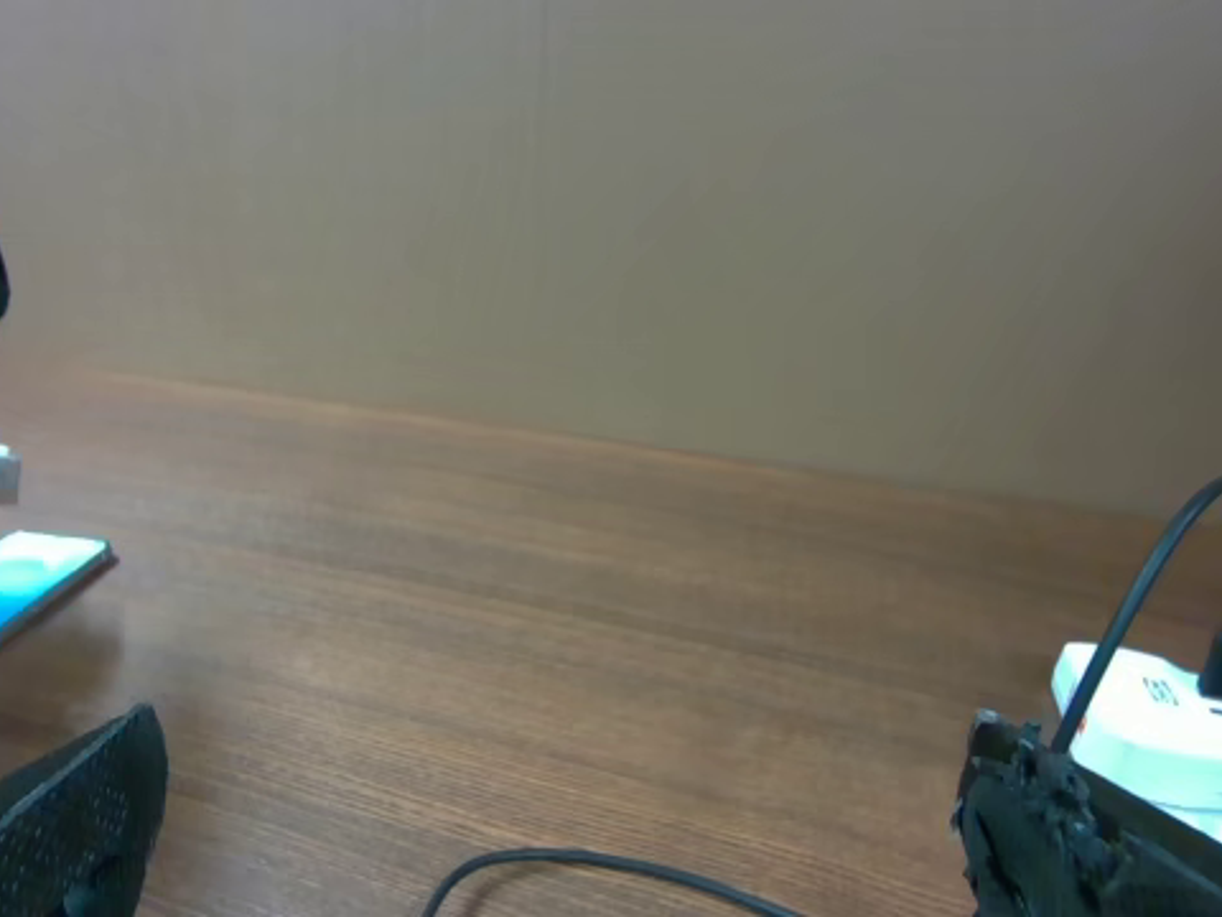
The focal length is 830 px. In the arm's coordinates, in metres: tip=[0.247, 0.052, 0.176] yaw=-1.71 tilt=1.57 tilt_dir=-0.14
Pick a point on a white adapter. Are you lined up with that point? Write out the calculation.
White adapter: at (1197, 752)
Where the gripper would land if lowered straight down: below the image
Gap right in the image ~ 0.226 m
Gap up in the image ~ 0.148 m
Image right, in the arm's axes = (cos(yaw), sin(yaw)) = (cos(-1.71), sin(-1.71)) = (-0.139, -0.990)
Image up, in the arm's axes = (-sin(yaw), cos(yaw)) = (0.990, -0.139)
Move = gap right * image right + gap up * image up = 0.226 * (-0.139, -0.990) + 0.148 * (0.990, -0.139) = (0.115, -0.244) m
Goal = tip + move = (0.247, 0.052) + (0.115, -0.244) = (0.362, -0.192) m
Distance to move = sqrt(0.115**2 + (-0.244)**2) = 0.270 m
Lined up (within 0.02 m)? 0.270 >= 0.02, so no
